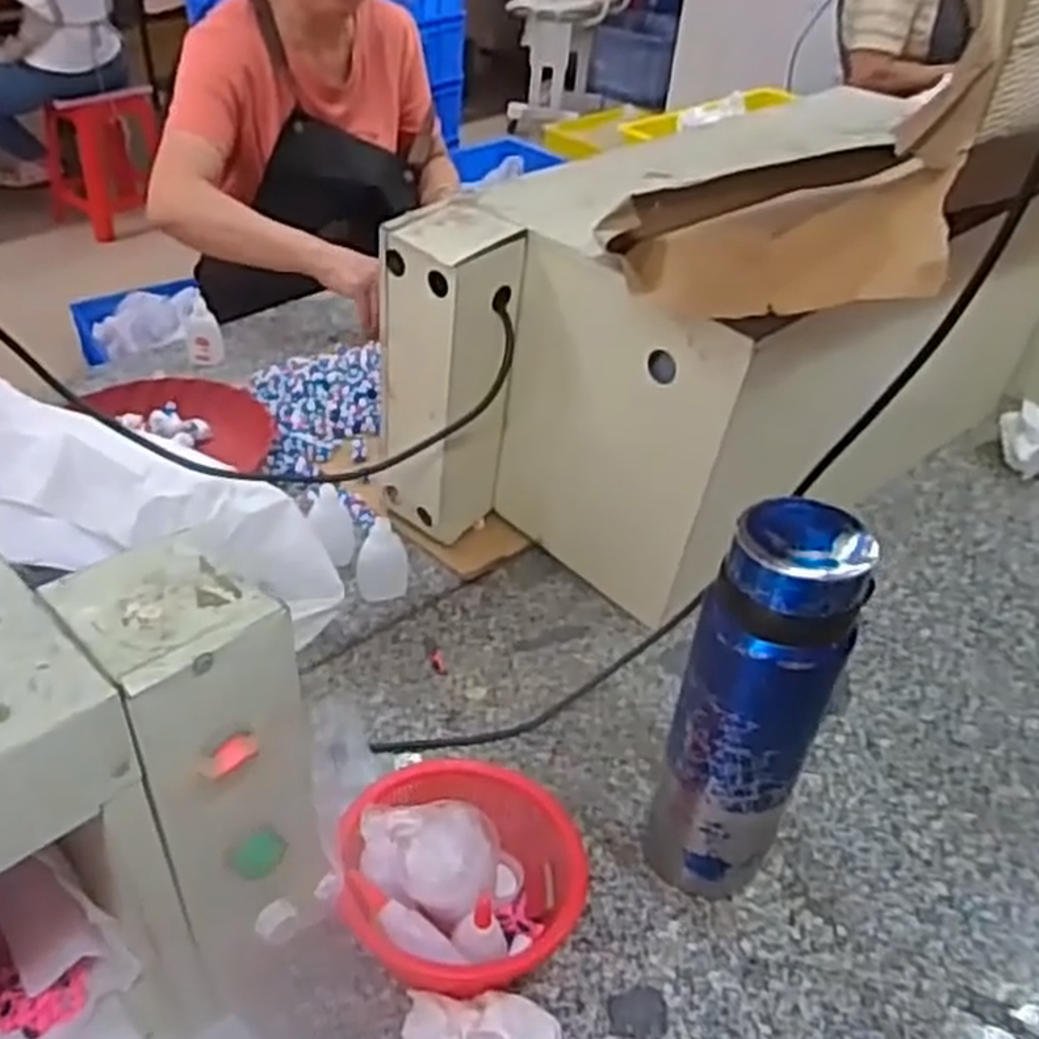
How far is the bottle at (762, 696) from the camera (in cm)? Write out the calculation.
Endpoints: (819, 502), (684, 893)
Actual size: about 24.3 cm
Size in pixels = sqrt((819 - 684)^2 + (893 - 502)^2) = 414 px
Focal length: about 970 px
Depth = focal length * actual size / size in pixels = 970 * 24.3 / 414 = 56.9 cm
